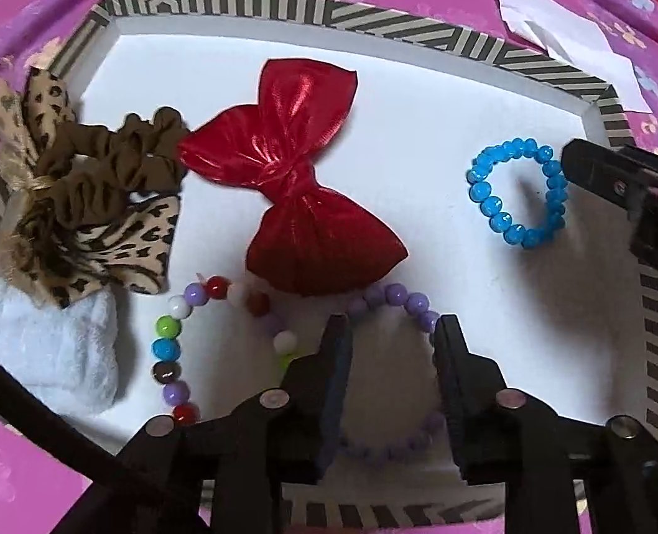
Checking: how far is pixel x=465, y=269 from my camera right now in cm? Answer: Around 16.6cm.
Checking: how far is pixel x=415, y=234 from my camera right now in cm? Answer: Around 16.9cm.
Checking: how far is pixel x=401, y=204 from my camera right now in cm? Answer: Around 17.3cm.
Checking: how far is pixel x=527, y=436 from my camera right now in cm? Answer: Around 6.1cm.
